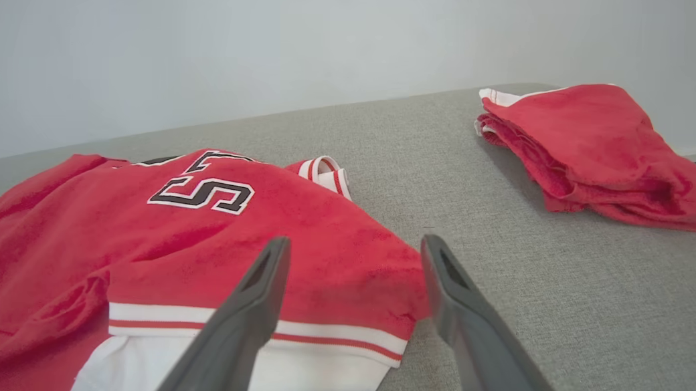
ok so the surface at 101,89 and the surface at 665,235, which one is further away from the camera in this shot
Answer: Looks like the surface at 101,89.
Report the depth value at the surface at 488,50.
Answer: 58 centimetres from the camera.
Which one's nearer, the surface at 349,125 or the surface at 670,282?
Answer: The closer one is the surface at 670,282.
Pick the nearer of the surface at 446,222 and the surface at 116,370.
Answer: It's the surface at 116,370.
